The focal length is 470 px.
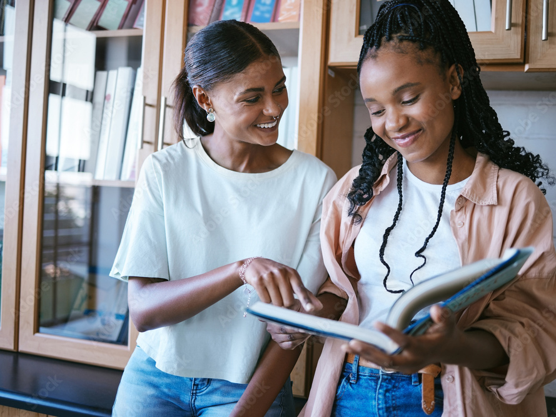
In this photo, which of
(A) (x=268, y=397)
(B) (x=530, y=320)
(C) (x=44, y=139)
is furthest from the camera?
(C) (x=44, y=139)

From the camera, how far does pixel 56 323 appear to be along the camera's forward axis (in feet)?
5.30

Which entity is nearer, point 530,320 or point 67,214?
point 530,320

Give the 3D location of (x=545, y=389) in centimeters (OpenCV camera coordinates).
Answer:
(82, 56, 144)

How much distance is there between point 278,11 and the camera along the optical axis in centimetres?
137

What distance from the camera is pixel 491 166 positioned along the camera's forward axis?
0.88m

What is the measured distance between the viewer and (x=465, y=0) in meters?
1.18

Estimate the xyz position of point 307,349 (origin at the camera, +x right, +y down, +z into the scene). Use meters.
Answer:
(0.08, 0.40, 1.33)

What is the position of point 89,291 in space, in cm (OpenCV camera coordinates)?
(-66, 29, 165)

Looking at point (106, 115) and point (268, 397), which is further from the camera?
point (106, 115)

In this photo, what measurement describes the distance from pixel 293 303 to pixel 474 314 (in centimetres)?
32

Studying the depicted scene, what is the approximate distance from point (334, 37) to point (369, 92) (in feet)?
1.62

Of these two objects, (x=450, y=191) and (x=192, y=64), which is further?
(x=192, y=64)

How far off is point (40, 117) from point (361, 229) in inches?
46.9

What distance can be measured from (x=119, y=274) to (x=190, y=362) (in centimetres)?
27

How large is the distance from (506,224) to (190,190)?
27.1 inches

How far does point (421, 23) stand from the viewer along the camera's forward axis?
86 centimetres

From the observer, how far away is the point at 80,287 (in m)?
1.65

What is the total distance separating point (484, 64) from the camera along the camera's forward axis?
3.91 feet

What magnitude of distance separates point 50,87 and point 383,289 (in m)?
1.32

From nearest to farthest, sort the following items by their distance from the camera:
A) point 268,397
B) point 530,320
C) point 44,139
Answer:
point 530,320, point 268,397, point 44,139

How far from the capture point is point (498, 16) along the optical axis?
1151mm

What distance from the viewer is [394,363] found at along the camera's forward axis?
1.94 ft
